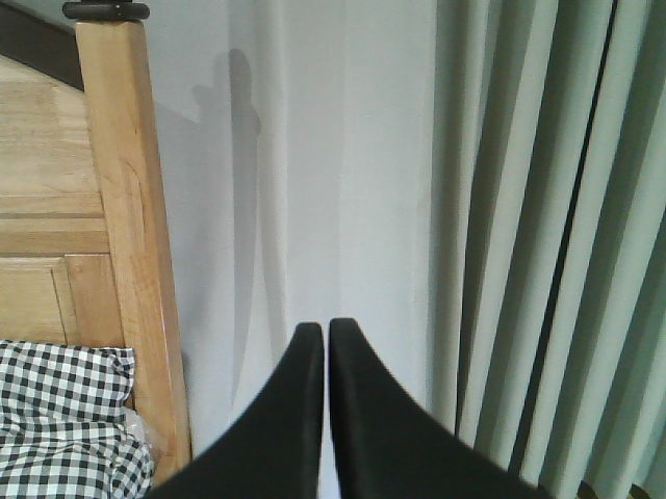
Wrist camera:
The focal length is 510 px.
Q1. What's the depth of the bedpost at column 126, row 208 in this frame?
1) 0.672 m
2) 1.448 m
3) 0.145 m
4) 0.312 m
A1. 1

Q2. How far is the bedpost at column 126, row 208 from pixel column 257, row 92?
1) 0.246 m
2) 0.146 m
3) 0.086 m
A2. 1

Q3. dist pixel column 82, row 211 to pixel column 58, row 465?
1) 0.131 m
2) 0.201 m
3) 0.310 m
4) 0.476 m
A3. 3

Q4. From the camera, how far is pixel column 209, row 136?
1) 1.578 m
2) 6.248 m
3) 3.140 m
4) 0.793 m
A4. 4

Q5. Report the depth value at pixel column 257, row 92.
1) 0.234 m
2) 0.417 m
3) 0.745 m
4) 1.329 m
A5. 3

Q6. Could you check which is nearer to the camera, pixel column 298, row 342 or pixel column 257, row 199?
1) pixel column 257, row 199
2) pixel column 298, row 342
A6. 2

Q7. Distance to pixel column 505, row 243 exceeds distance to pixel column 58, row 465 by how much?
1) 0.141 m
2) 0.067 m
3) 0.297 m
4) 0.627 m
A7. 3

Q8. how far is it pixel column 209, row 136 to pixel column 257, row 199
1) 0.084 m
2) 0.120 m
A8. 2

